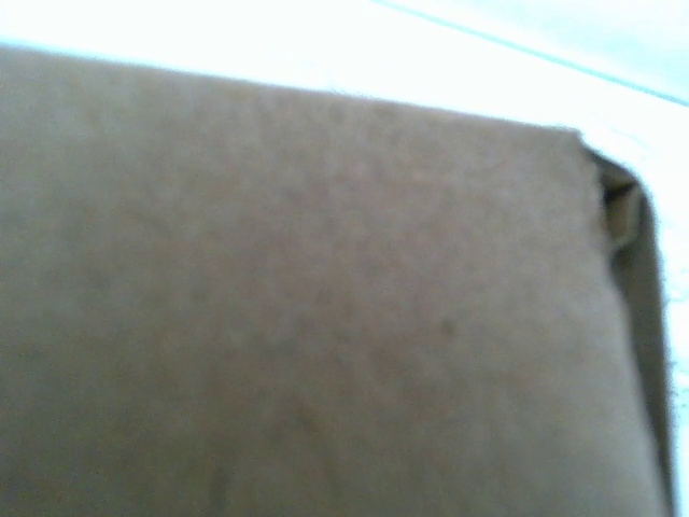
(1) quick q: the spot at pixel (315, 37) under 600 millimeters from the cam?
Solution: Yes
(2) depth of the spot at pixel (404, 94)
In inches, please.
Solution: Approx. 10.3 inches
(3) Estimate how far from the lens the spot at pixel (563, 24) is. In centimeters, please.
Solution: Approx. 33.6 centimeters
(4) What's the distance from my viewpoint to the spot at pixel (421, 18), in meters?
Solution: Approx. 0.302 meters
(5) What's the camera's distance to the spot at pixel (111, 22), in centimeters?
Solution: Approx. 22.0 centimeters
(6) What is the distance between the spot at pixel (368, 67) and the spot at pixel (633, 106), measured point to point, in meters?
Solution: Approx. 0.229 meters
